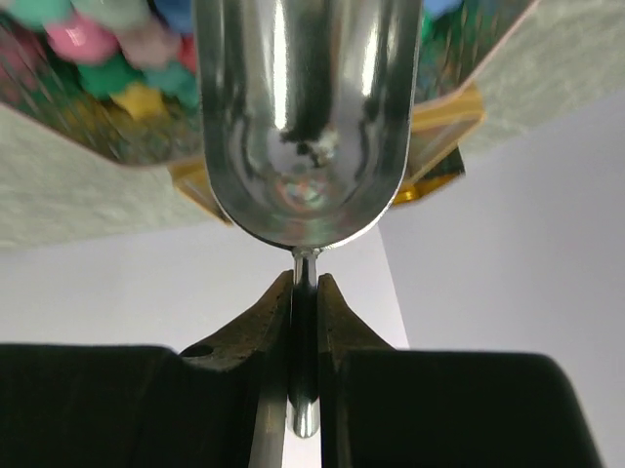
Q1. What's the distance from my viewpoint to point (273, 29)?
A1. Approximately 10.6cm.

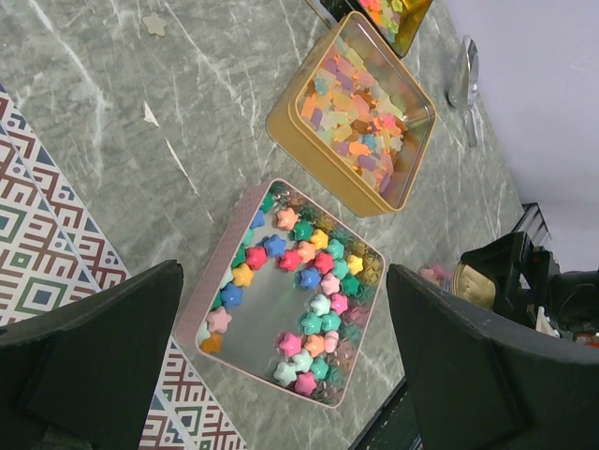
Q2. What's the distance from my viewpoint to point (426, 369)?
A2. Approximately 10.6cm.

